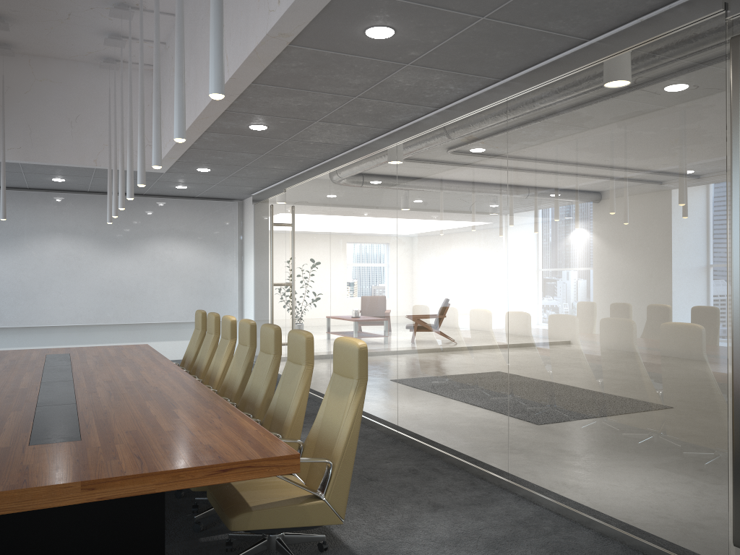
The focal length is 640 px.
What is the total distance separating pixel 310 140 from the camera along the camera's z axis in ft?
25.6

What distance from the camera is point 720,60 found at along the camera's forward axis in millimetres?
3711

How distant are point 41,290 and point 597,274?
34.5 ft

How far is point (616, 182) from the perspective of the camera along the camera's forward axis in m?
4.41

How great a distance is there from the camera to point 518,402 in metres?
5.35

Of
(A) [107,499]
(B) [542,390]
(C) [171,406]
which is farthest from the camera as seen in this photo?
(B) [542,390]

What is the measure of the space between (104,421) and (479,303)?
10.8 feet

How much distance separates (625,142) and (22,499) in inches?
160

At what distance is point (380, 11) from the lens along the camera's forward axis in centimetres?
406

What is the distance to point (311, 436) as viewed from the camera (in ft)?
14.7

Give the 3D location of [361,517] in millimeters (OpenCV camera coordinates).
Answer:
(-63, 1819, 4866)

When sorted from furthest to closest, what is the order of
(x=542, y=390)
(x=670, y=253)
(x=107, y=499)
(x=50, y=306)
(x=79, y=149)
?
(x=50, y=306)
(x=79, y=149)
(x=542, y=390)
(x=670, y=253)
(x=107, y=499)

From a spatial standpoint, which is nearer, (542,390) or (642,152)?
(642,152)

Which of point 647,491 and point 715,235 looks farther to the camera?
point 647,491

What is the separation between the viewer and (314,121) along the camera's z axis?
6.88 meters

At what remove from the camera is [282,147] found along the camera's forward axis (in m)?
8.17

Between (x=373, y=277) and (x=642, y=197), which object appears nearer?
(x=642, y=197)

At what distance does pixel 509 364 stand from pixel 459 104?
249 centimetres

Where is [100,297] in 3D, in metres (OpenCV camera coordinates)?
(-5.12, 0.38, 12.20)

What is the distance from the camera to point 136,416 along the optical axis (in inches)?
168

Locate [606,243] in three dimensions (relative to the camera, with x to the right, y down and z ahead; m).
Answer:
(1.66, -0.24, 4.49)

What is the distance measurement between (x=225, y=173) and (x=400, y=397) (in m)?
4.95

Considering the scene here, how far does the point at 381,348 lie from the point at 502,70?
3.61 m
